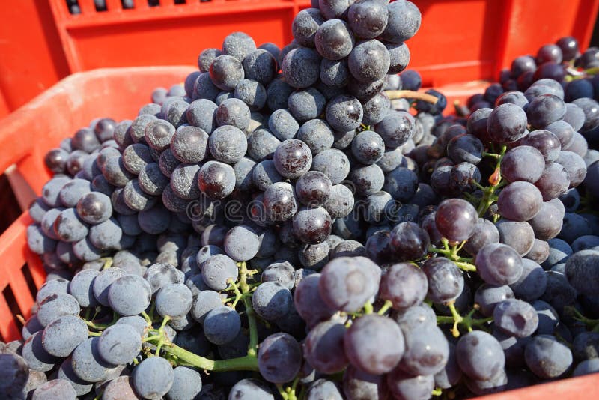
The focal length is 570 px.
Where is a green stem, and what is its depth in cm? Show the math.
Pixel: (213, 363)
Edges: (162, 350), (257, 368)
Span in the image = √((257 - 162)² + (368 - 350)²) = 97 px
Physical span ≈ 3.3 cm
Distance from the camera = focal length · physical span / span in the image = 570 · 3.3 / 97 = 19.4 cm
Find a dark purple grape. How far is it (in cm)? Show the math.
Pixel: (403, 285)
Edges: (380, 280), (426, 290)
Span in the image = √((426 - 380)² + (290 - 280)²) = 47 px
Physical span ≈ 1.4 cm
Distance from the camera = focal length · physical span / span in the image = 570 · 1.4 / 47 = 17.0 cm
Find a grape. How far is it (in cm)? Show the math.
Pixel: (348, 282)
Edges: (320, 296), (378, 268)
Span in the image = √((378 - 320)² + (296 - 268)²) = 64 px
Physical span ≈ 1.8 cm
Distance from the camera = focal length · physical span / span in the image = 570 · 1.8 / 64 = 16.0 cm
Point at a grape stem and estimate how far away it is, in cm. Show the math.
Pixel: (248, 309)
Edges: (242, 261), (256, 362)
Span in the image = √((256 - 242)² + (362 - 261)²) = 102 px
Physical span ≈ 3.7 cm
Distance from the camera = focal length · physical span / span in the image = 570 · 3.7 / 102 = 20.7 cm
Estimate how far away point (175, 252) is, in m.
0.254
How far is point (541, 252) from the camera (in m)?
0.212
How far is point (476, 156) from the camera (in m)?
0.228
